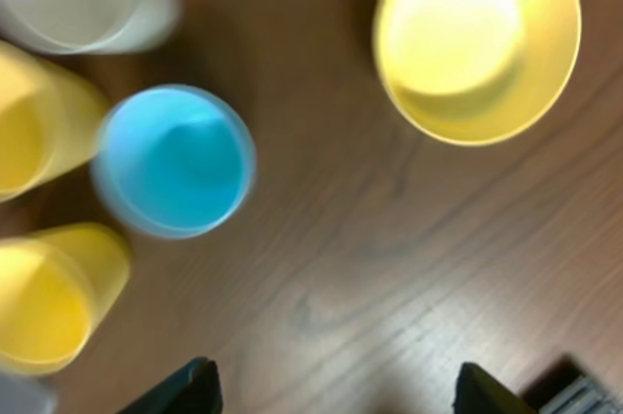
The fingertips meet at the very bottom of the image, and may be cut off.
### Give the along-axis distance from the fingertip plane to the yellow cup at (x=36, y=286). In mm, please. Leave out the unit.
173

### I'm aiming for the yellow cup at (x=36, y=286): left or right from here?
left

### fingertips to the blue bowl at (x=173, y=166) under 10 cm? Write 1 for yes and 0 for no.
0

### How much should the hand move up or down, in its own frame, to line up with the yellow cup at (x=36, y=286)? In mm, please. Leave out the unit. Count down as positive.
76

